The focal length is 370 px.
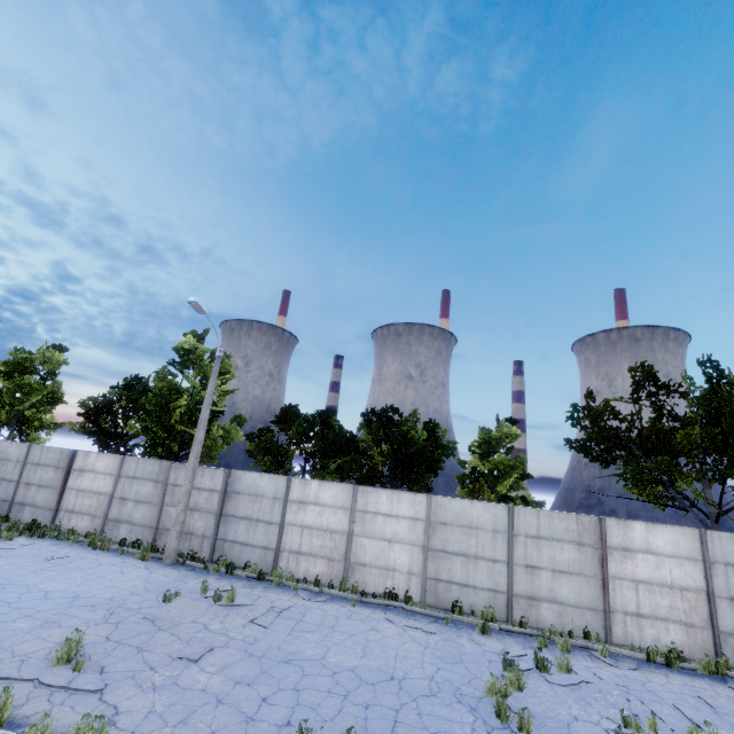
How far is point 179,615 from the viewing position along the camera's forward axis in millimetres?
9828

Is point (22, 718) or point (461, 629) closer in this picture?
point (22, 718)

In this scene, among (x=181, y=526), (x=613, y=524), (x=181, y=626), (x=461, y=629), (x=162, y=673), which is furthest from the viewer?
(x=181, y=526)

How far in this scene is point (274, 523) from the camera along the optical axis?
1501 centimetres

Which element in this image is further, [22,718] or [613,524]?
[613,524]

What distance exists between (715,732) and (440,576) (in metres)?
7.37

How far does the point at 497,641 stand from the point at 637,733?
12.9 feet

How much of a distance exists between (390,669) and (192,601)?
19.9ft

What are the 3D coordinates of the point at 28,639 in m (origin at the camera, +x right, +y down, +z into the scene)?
(-7.24, 5.82, 7.84)

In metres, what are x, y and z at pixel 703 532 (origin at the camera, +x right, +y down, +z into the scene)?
(10.79, 5.31, 11.77)

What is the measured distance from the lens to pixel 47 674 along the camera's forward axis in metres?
6.70

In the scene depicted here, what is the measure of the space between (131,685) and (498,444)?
1610 cm

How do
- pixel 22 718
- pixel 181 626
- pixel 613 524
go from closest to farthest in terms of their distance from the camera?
pixel 22 718 → pixel 181 626 → pixel 613 524

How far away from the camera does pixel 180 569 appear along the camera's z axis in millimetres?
13734

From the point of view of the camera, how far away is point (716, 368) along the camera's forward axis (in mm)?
15352

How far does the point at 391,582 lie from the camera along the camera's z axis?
13.4 meters

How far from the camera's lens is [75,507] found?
17.4 metres

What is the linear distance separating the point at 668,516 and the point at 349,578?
264ft

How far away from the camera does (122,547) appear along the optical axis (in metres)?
14.7

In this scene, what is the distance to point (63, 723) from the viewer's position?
18.5 feet

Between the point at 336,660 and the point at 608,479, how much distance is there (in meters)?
86.9

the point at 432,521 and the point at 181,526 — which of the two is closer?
the point at 432,521

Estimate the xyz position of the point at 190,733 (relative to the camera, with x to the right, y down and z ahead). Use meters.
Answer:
(-2.76, 5.74, 5.75)
